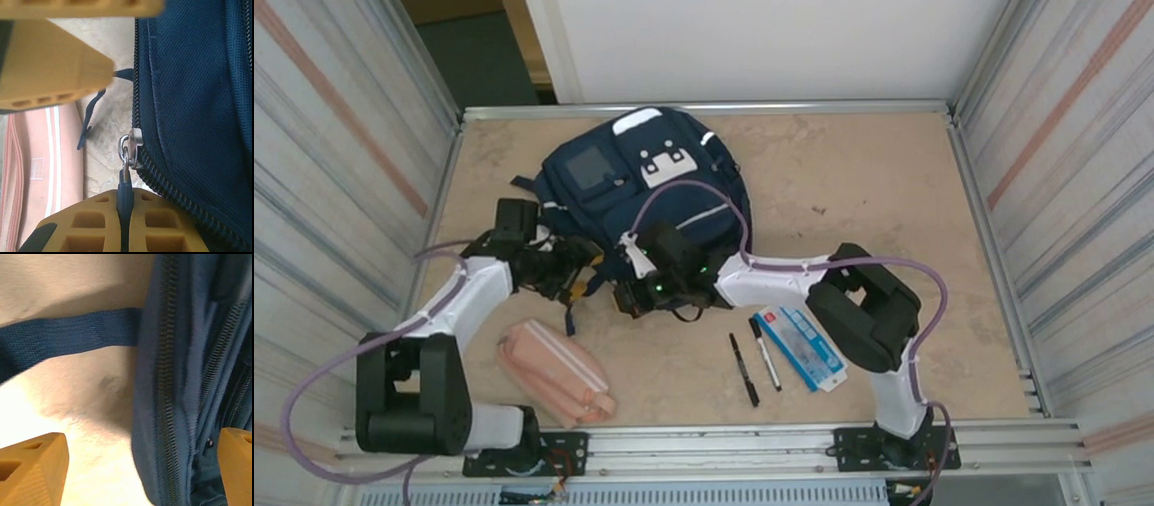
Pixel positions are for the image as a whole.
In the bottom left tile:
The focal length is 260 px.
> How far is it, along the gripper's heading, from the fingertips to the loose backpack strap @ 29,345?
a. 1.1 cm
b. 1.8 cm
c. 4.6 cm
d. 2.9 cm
c.
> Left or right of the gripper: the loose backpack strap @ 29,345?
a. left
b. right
a.
